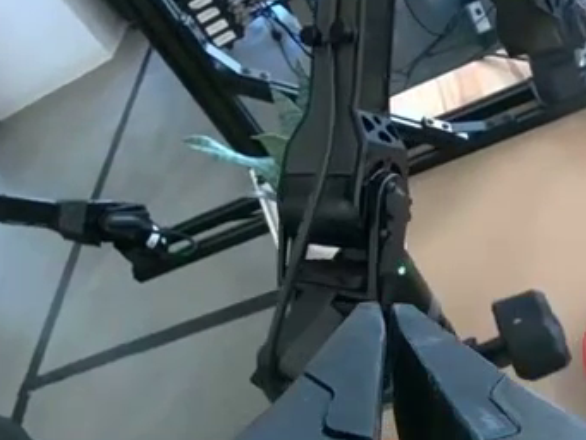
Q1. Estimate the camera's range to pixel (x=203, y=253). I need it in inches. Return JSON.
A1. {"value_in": 33.6}

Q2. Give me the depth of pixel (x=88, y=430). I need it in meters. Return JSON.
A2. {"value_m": 2.103}

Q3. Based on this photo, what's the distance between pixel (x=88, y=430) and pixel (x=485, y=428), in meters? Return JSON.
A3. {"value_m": 2.313}

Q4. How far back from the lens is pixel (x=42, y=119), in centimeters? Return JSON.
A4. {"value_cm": 480.5}

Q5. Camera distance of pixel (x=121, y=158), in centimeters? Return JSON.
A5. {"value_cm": 346.5}

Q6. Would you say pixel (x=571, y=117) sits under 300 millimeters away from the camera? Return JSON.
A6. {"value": false}

